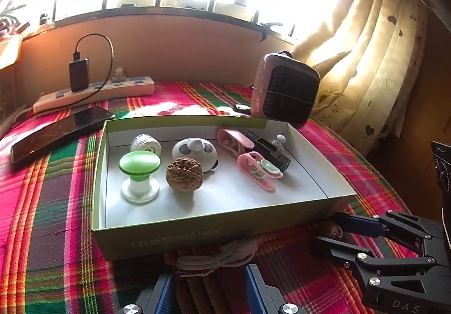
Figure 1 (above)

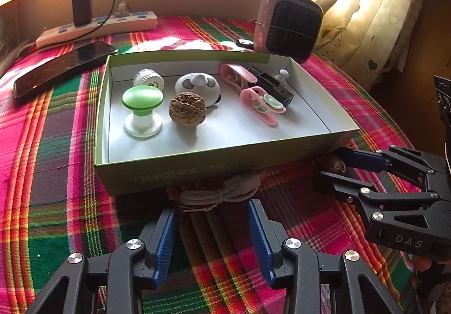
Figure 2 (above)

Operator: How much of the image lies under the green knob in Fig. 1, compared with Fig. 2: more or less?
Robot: less
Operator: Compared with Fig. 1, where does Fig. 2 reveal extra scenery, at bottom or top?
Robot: bottom
